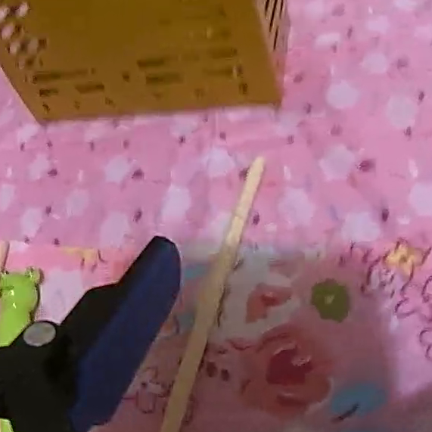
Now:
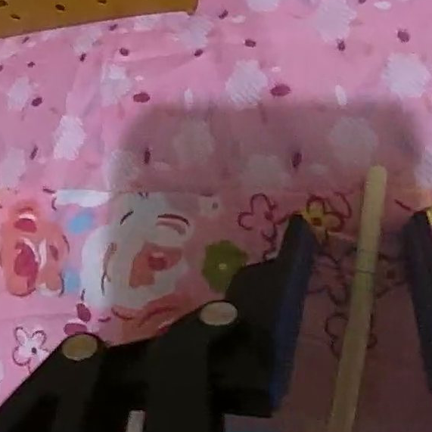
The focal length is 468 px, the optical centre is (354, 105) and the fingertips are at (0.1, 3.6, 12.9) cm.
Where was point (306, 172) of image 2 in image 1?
[393, 224]
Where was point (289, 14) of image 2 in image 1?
[365, 109]
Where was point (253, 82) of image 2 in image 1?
[342, 160]
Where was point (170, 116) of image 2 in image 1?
[273, 187]
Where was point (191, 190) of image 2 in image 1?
[297, 243]
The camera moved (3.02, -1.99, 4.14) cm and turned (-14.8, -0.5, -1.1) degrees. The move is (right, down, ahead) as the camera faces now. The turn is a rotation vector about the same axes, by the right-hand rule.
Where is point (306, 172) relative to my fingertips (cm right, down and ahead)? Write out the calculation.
Same point in image 1: (393, 224)
Lens distortion: small
With the camera's turn undone = (393, 224) rotated by (14.8, 0.5, 1.1) degrees = (395, 101)
Disparity in x = 395 - 306 = 89 px
Pixels from centre = 395 - 354 = 41 px
Depth = (focal length · move right - pixels from centre · move ahead) / disparity = (468 · 3.02 - 41 · 4.14) / 89 = (1413.36 - 169.74) / 89 = 1243.62 / 89 = 14.0 cm
Right of the camera = (x - centre x) · depth / focal length = (306 - 354) · 14.0 / 468 = -1.4 cm
Down from the camera = (y - centre y) · depth / focal length = (172 - 105) · 14.0 / 468 = 2.0 cm
From the fingertips = (right, down, depth) - fingertips = (-1.4, 2.0, 14.0) - (0.1, 3.6, 12.9) = (-1.5, -1.6, 1.1) cm
Would closing now pinch that exact spot? maybe
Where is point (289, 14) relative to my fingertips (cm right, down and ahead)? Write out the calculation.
Same point in image 1: (365, 109)
Lens distortion: small
With the camera's turn undone = (365, 109) rotated by (14.8, 0.5, 1.1) degrees = (371, -14)
Disparity in x = 371 - 289 = 82 px
Pixels from centre = 371 - 354 = 17 px
Depth = (focal length · move right - pixels from centre · move ahead) / disparity = (468 · 3.02 - 17 · 4.14) / 82 = (1413.36 - 70.38) / 82 = 1342.98 / 82 = 16.4 cm
Right of the camera = (x - centre x) · depth / focal length = (289 - 354) · 16.4 / 468 = -2.3 cm
Down from the camera = (y - centre y) · depth / focal length = (14 - 105) · 16.4 / 468 = -3.2 cm
From the fingertips = (right, down, depth) - fingertips = (-2.3, -3.2, 16.4) - (0.1, 3.6, 12.9) = (-2.4, -6.8, 3.5) cm
Would closing now pinch that exact spot? no
